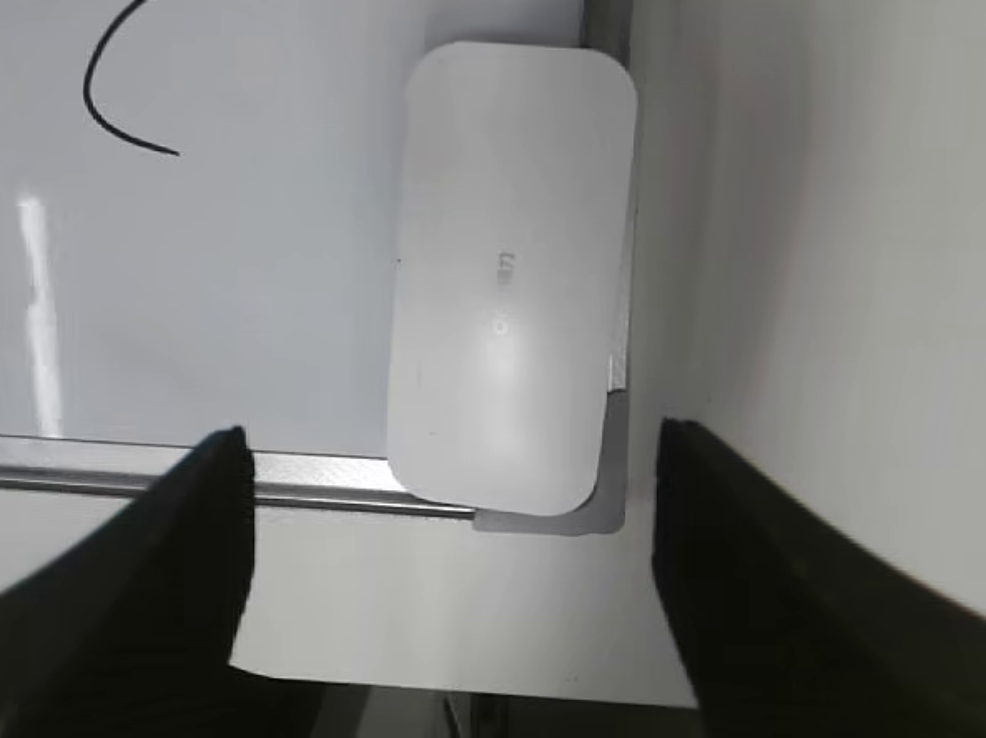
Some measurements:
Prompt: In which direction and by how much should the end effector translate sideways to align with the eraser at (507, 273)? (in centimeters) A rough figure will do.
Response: 2 centimeters right, more or less.

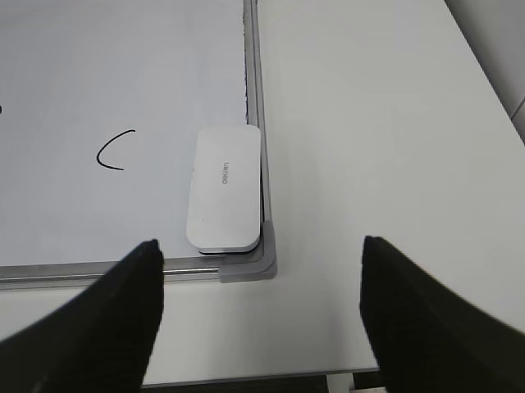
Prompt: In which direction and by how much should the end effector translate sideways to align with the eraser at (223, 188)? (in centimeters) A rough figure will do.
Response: 3 centimeters left, more or less.

